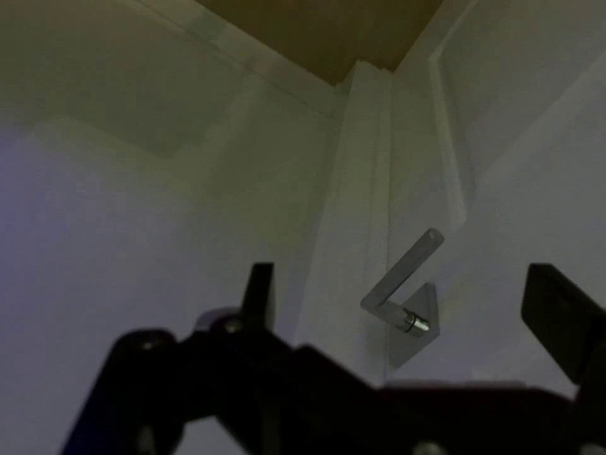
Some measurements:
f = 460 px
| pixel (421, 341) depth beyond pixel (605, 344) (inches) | 15.4 |
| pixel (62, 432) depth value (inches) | 17.3 |
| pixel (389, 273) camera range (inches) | 18.0 |
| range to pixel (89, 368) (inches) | 19.3 |
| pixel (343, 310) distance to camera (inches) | 21.8 |
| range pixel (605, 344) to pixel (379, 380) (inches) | 17.0 |
